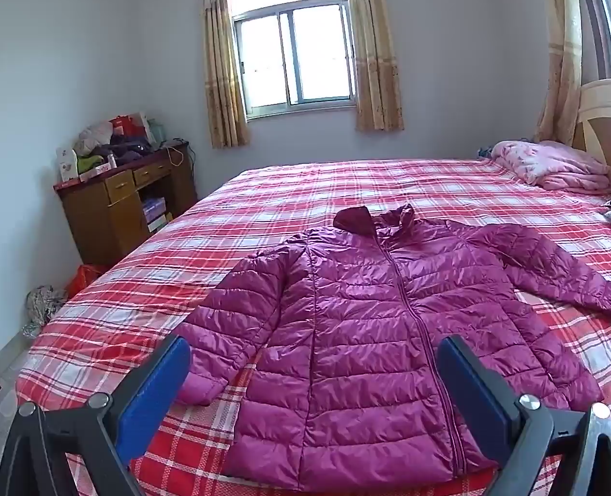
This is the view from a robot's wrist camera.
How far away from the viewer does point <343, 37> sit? 195cm.
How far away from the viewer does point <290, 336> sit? 38cm.
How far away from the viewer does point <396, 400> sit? 28cm.
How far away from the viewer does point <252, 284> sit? 48cm.
